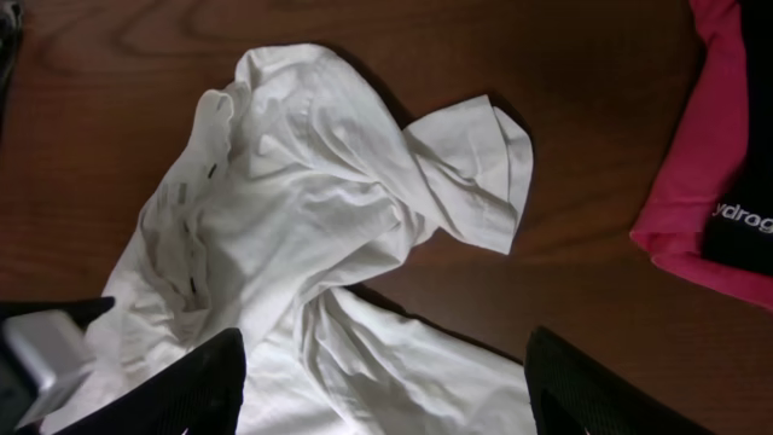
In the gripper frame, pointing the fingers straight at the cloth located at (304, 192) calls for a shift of 68 mm left and 49 mm down.
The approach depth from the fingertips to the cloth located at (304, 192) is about 238 mm.
